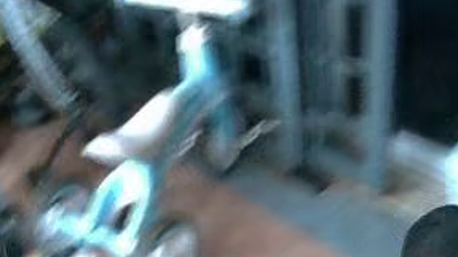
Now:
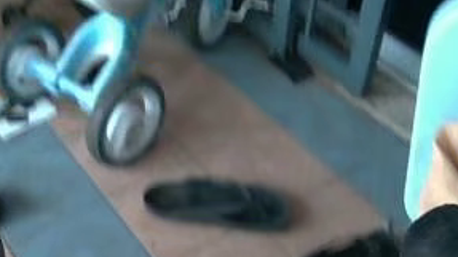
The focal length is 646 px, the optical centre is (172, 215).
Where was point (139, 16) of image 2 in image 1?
[159, 158]
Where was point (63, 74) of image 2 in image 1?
[93, 224]
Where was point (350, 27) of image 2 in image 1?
[359, 133]
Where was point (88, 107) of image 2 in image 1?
[124, 253]
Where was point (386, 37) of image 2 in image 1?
[397, 135]
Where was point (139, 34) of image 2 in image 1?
[162, 174]
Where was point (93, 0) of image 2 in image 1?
[115, 152]
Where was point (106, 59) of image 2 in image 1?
[134, 204]
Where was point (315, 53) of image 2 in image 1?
[329, 162]
